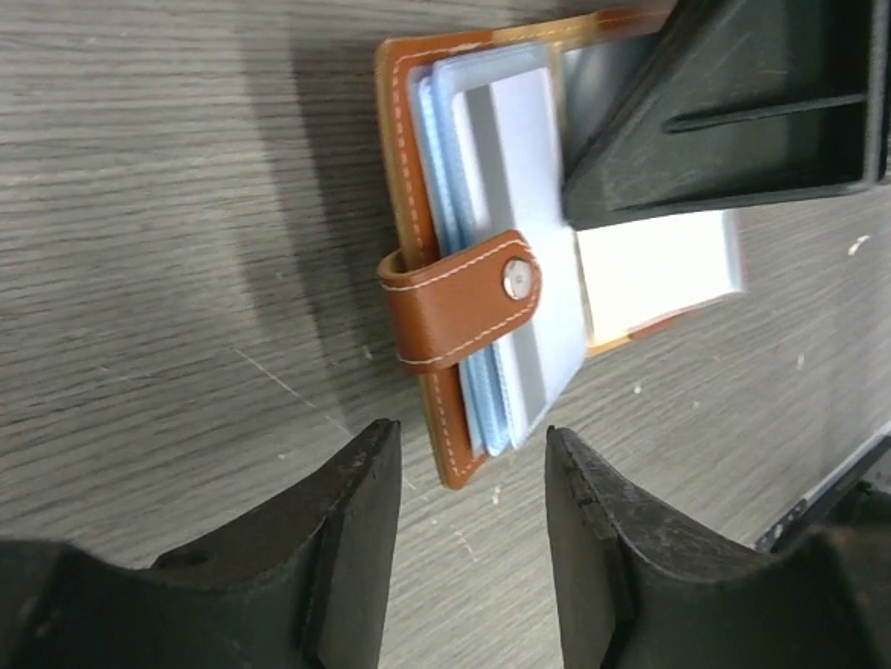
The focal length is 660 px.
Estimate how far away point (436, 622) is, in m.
0.206
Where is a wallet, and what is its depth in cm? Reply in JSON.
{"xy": [501, 317], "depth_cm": 14.4}
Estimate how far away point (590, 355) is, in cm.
21.5
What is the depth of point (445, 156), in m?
0.141
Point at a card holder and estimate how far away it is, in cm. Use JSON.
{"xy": [442, 336], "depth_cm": 13.5}
